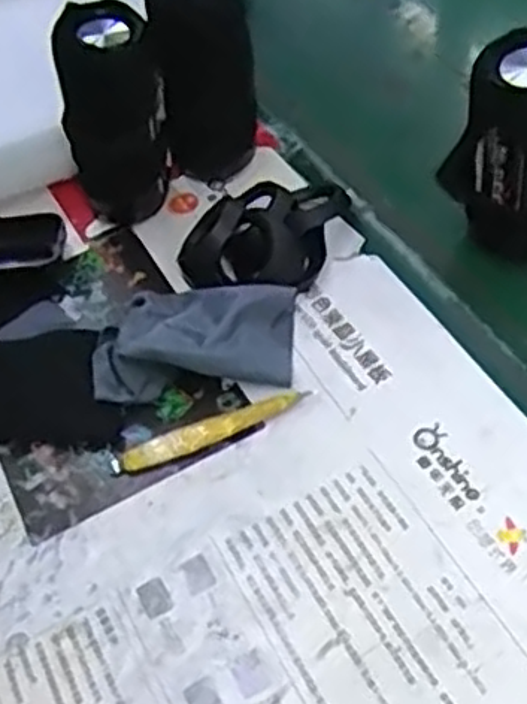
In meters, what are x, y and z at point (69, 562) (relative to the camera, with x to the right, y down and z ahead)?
(-0.104, 0.113, 0.485)

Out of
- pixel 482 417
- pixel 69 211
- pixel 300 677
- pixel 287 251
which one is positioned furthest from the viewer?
pixel 69 211

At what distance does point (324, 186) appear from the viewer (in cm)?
63.0

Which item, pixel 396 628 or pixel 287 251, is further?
pixel 287 251

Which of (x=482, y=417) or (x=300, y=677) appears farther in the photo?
(x=482, y=417)

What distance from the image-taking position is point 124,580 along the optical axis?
47.4 centimetres

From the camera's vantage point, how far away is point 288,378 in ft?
1.804

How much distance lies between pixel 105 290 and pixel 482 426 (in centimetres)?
27.1

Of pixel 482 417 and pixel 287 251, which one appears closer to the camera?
pixel 482 417

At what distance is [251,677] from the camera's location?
1.434 feet

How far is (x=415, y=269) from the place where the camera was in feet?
1.906

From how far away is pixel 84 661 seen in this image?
1.484 ft

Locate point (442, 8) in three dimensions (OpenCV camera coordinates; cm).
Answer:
(27.0, -51.8, 132.5)

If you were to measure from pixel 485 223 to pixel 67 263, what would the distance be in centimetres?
28.9

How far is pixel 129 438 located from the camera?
1.758ft

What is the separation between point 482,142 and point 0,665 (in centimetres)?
39.6

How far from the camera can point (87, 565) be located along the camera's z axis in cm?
48.2

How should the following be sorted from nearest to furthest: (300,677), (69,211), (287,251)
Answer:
1. (300,677)
2. (287,251)
3. (69,211)

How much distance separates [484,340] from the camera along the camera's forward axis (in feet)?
1.777

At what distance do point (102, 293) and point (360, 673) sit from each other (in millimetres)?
308

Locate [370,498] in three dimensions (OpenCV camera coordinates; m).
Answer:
(0.059, 0.080, 0.492)

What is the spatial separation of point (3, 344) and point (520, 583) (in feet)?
1.145

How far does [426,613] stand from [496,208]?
0.865 feet
